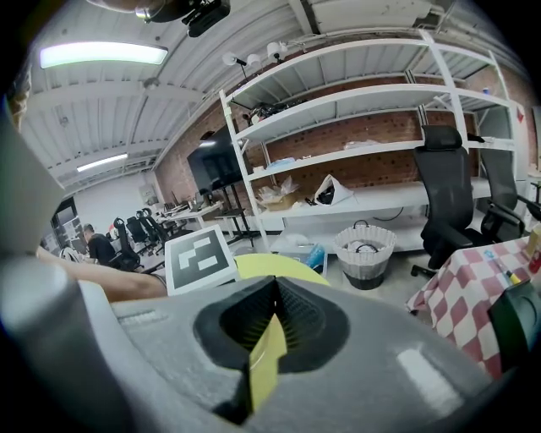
Q1. Need the closer of the spot at pixel x=319, y=132 and the spot at pixel x=312, y=219 to the camera.
A1. The closer one is the spot at pixel x=319, y=132.

Q2. What's the z-distance of the spot at pixel x=177, y=186 from the camera?
A2. Close to 3.07 m.

Q3. How far is the spot at pixel x=283, y=191 from where the picture was taken?
A3. 1.25 m, roughly.

Q4. Give me the depth of the spot at pixel x=261, y=137.
A4. It's 1.40 m away.

Q5. How far back from the spot at pixel x=191, y=147 is the spot at pixel x=158, y=216 along the optical axis?
A5. Just about 0.76 m.

Q6. Length of the straight line joining the spot at pixel x=312, y=219 and the spot at pixel x=261, y=137?
A6. My estimate is 1.29 m.

